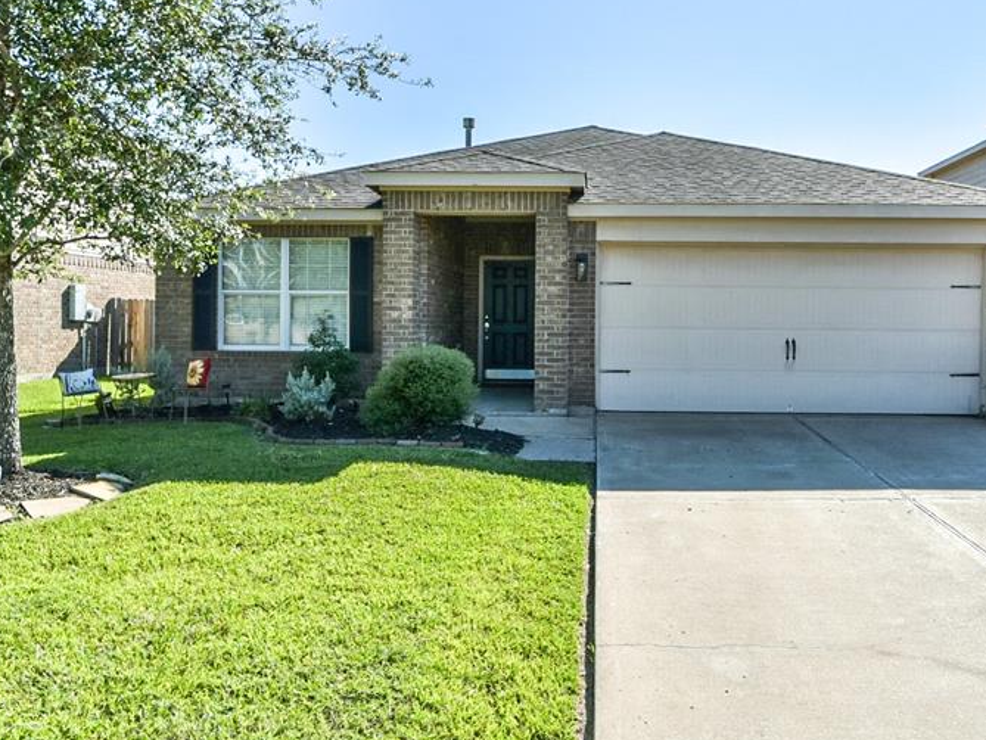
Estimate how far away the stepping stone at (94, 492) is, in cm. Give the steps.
Edge pixels: (71, 490), (123, 490)
Physical size ≈ 39.7 cm
Size in the image = 123 - 71 = 52 px
Focal length ≈ 720 px
Depth = focal length · physical size / size in the image = 720 · 39.7 / 52 = 549.7 cm
